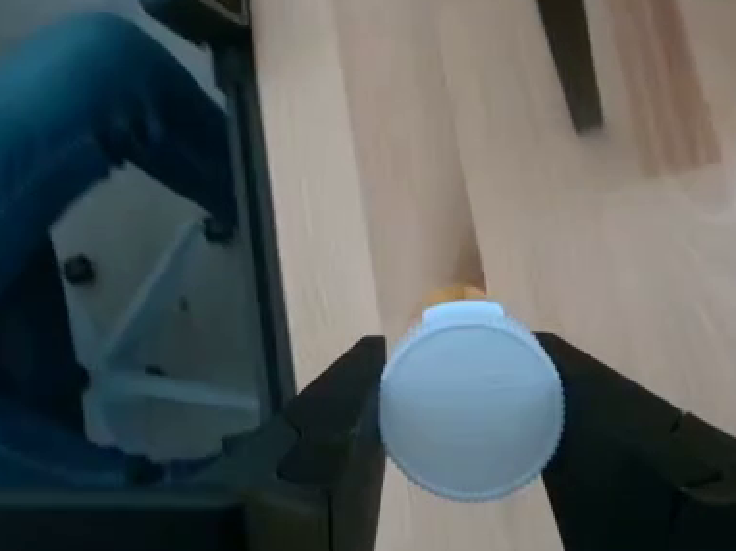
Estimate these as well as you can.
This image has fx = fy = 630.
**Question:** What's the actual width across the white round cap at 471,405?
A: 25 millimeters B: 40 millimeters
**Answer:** A: 25 millimeters

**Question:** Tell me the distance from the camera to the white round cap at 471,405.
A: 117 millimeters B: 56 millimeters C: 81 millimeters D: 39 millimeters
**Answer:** C: 81 millimeters

